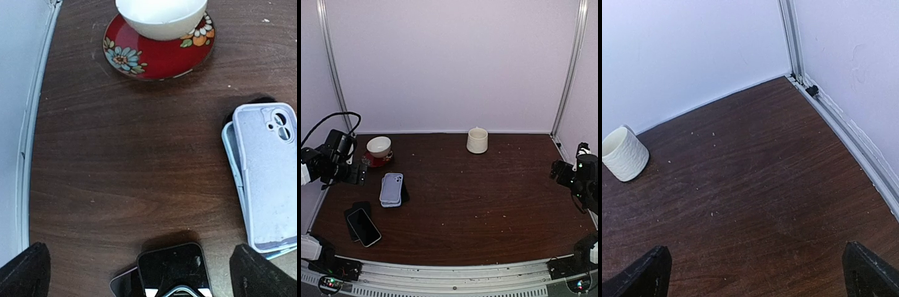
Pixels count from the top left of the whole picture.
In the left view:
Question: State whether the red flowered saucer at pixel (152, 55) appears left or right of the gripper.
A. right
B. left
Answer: A. right

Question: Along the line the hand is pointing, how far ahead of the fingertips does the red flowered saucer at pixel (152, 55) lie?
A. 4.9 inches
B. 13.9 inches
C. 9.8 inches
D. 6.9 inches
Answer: C. 9.8 inches

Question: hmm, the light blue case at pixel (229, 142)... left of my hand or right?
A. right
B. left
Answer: A. right

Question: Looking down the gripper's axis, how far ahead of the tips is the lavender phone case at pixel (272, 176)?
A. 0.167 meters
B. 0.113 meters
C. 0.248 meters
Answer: B. 0.113 meters

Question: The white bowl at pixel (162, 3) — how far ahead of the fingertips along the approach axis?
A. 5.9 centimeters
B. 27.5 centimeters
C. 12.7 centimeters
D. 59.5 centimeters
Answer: B. 27.5 centimeters

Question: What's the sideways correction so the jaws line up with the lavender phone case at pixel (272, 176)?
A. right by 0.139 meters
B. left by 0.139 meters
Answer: A. right by 0.139 meters

